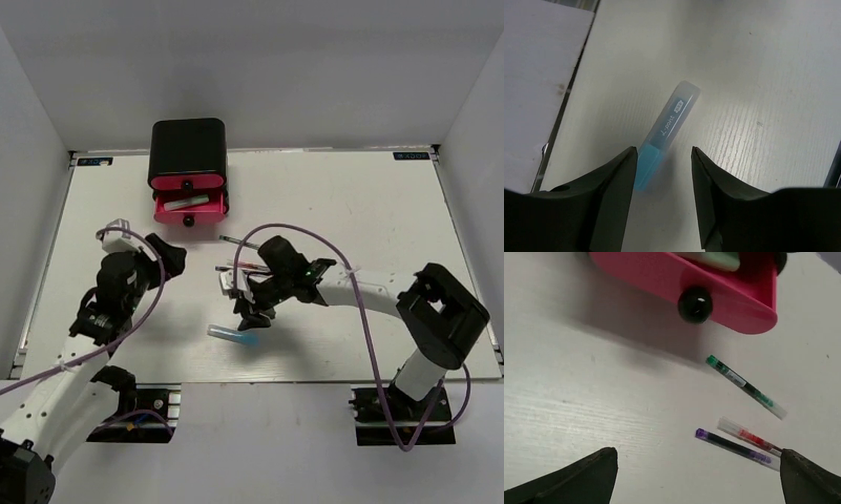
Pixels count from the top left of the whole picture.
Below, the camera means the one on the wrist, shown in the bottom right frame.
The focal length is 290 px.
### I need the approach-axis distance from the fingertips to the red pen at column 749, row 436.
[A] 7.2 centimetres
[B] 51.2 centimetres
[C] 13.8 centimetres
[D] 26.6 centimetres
C

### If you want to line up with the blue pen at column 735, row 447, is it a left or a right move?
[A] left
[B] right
B

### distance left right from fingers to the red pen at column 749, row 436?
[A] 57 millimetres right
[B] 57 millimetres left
A

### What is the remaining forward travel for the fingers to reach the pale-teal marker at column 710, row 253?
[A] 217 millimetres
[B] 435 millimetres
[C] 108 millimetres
A

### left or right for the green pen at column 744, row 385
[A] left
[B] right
B

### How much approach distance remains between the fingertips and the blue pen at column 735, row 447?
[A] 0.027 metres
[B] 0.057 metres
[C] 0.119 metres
C

